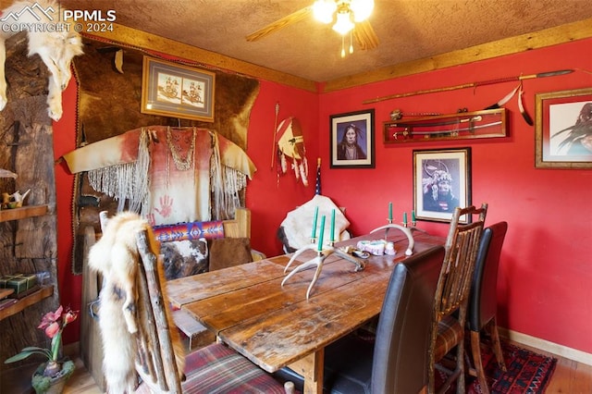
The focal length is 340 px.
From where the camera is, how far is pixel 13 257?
196cm

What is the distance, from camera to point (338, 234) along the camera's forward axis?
10.8ft

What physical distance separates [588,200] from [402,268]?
2.01 m

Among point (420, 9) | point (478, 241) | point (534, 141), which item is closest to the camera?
point (478, 241)

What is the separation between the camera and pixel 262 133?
3.28m

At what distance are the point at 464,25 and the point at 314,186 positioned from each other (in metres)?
2.10

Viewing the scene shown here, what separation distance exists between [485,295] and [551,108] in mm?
1450

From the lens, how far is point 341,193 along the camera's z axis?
369 centimetres

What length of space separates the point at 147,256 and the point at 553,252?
270 cm

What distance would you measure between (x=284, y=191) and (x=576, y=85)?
248 cm

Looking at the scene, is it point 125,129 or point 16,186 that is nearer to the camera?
point 16,186

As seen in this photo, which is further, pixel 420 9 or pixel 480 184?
pixel 480 184

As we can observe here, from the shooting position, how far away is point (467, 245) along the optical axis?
1.62m

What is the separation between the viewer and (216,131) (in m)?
2.90

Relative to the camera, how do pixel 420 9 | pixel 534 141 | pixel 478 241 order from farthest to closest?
1. pixel 534 141
2. pixel 420 9
3. pixel 478 241

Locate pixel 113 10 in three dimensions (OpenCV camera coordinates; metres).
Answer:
(-1.15, -1.17, 2.11)

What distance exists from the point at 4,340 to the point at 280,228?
2145 millimetres

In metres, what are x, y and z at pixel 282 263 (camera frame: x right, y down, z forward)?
(-0.08, 0.38, 1.91)

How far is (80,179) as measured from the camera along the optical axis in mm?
2244

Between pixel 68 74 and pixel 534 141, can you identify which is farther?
pixel 534 141

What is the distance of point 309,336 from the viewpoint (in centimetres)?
107

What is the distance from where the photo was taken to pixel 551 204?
2383mm

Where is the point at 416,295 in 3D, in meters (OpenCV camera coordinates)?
(0.41, 0.33, 1.12)
